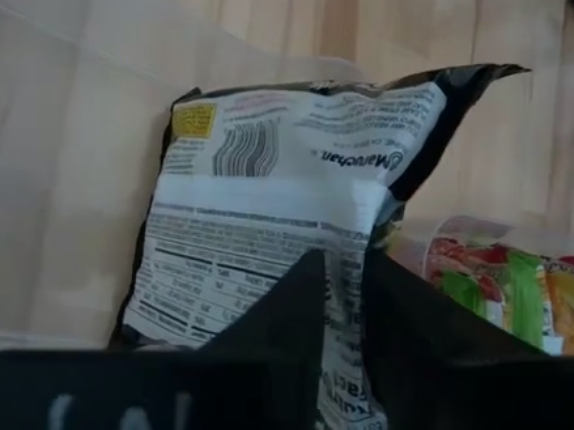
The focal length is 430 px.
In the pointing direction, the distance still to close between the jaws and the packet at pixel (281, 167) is 24mm.
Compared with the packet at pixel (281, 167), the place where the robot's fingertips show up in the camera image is lower.
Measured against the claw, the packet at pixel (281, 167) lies left.
